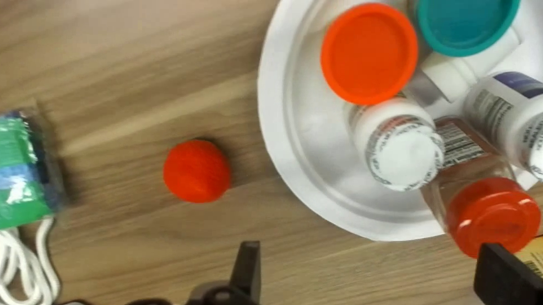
<question>need width of the red cap
Measure in inches. Reply in plain English.</question>
<answer>roughly 1.6 in</answer>
<question>From where this photo was taken, how far away is the red cap? Measure in inches. Reply in plain English.</question>
<answer>8.0 in, roughly.</answer>
